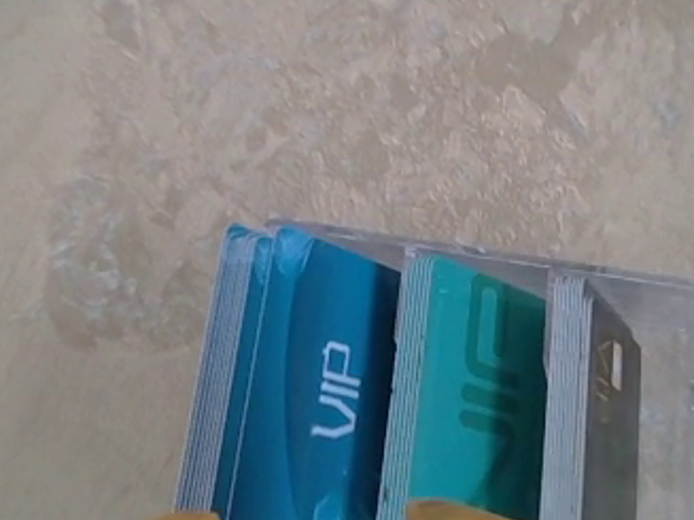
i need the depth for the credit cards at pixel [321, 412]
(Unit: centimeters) About 17.8 cm.
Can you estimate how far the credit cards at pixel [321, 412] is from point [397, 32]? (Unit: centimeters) About 14.5 cm.
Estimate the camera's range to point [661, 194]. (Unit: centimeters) About 24.8 cm.
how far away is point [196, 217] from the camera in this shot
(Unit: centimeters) About 26.0 cm.
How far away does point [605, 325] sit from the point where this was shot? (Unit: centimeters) About 19.3 cm.
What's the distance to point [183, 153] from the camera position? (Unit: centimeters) About 26.7 cm.
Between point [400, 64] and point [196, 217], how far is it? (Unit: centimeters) About 8.2 cm.
